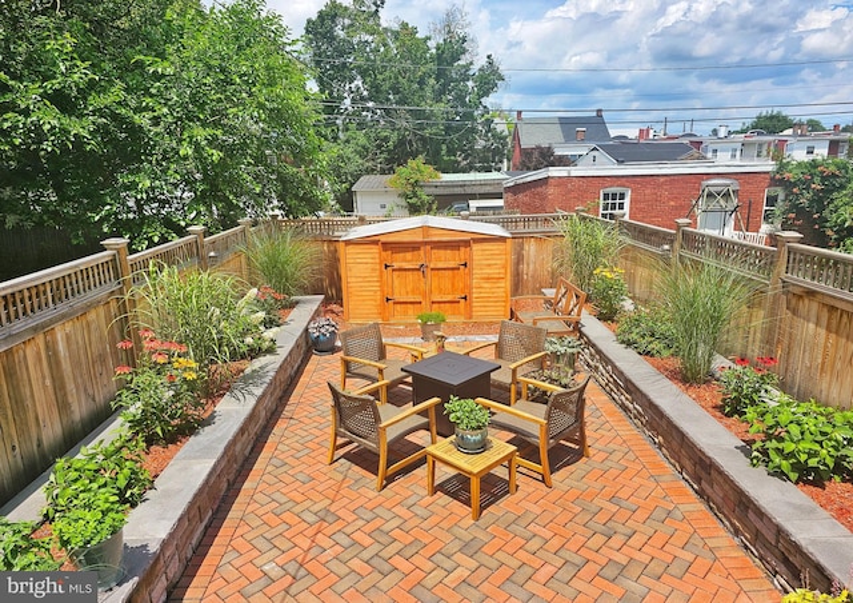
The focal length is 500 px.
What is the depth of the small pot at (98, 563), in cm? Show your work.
Edges: (71, 557), (123, 532)
Real size ≈ 27.1 cm
Apparent size = √((123 − 71)² + (557 − 532)²) = 58 px
Distance from the camera = focal length × real size ÷ apparent size = 500 × 27.1 ÷ 58 = 233.6 cm
